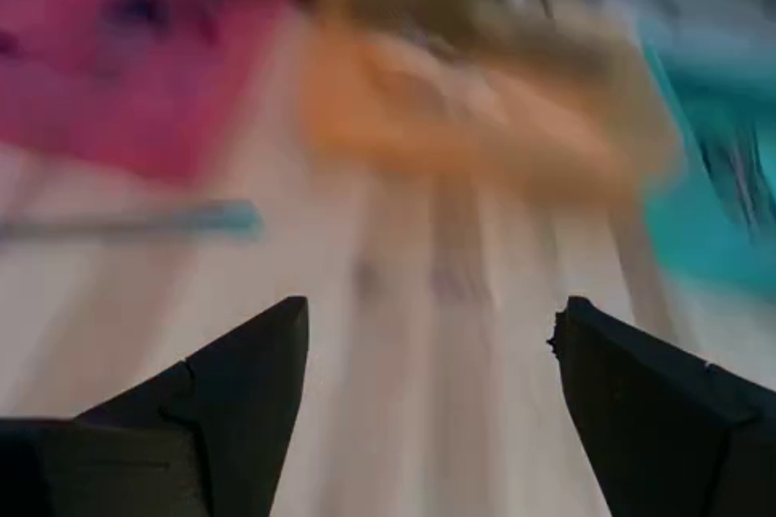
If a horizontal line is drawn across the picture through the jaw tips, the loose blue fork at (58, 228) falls above it.
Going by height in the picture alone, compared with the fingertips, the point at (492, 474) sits lower.
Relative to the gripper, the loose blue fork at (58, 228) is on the left.
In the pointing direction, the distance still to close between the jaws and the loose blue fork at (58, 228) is 0.159 meters.
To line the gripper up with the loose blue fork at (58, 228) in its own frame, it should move 0.183 meters left and 0.038 meters down.
